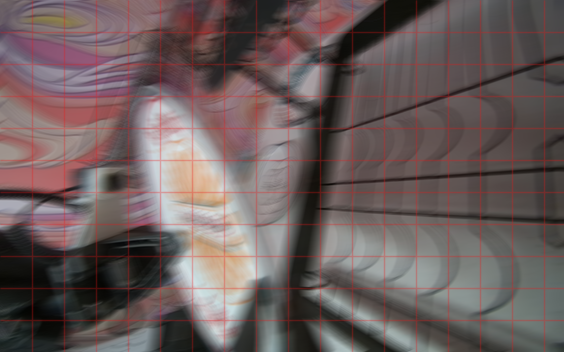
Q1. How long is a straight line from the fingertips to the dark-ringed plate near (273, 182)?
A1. 0.423 m

